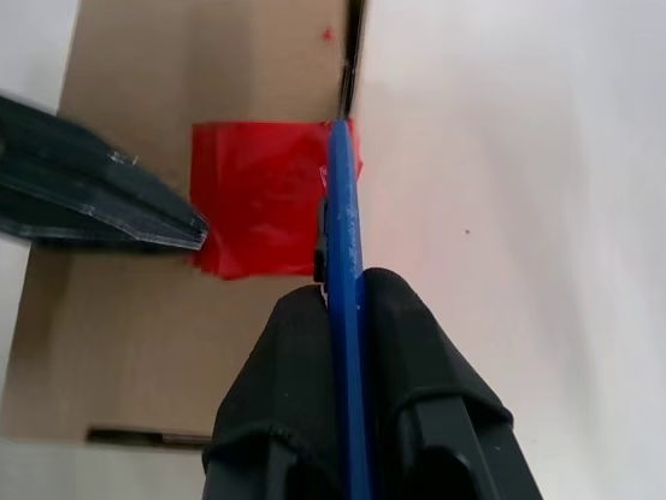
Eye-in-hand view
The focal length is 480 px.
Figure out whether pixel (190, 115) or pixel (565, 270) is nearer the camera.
Pixel (190, 115)
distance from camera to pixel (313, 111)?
0.138m
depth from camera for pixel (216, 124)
0.135m
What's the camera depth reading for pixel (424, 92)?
0.208m
